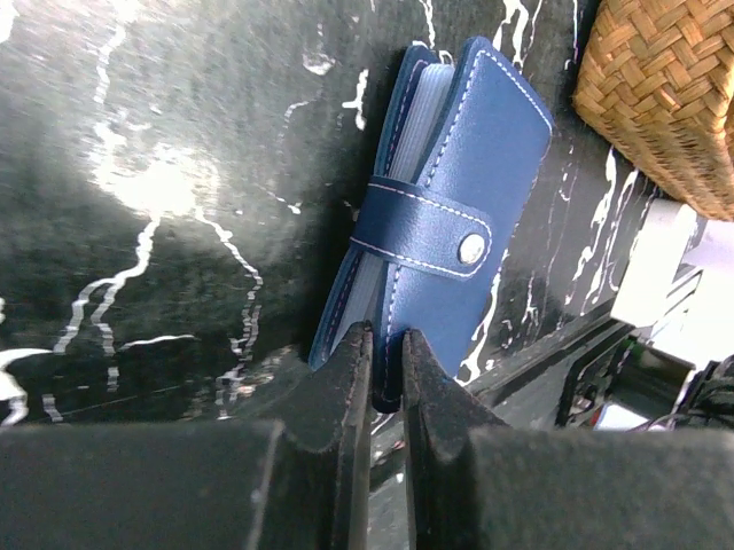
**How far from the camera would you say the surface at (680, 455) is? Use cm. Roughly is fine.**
3 centimetres

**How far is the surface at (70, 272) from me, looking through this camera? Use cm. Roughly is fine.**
10 centimetres

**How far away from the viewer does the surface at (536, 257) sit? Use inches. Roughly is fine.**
10 inches

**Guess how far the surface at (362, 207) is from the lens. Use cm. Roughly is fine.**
14 centimetres

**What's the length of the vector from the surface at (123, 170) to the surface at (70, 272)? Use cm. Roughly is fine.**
2 centimetres

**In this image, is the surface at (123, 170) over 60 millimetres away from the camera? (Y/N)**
Y

